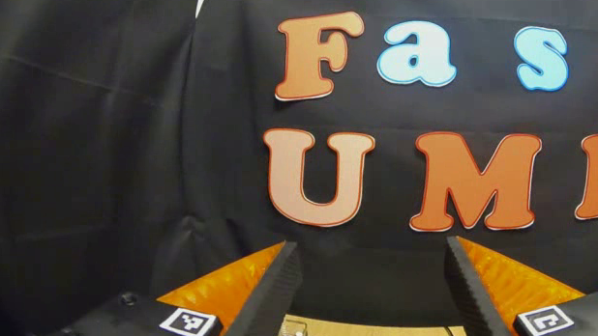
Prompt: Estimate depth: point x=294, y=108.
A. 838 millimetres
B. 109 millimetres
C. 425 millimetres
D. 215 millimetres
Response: A

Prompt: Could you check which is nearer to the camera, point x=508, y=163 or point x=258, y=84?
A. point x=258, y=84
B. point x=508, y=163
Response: B

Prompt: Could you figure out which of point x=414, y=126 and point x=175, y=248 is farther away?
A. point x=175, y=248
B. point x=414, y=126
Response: A

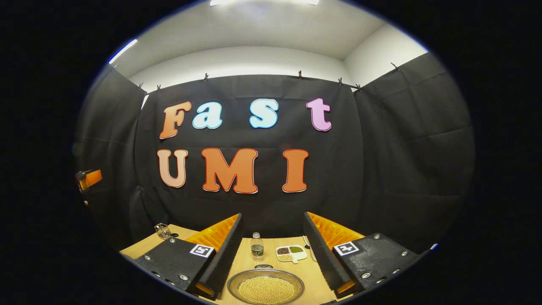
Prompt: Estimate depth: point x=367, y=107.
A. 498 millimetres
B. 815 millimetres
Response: B

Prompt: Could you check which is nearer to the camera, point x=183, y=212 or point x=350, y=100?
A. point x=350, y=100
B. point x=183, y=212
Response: B

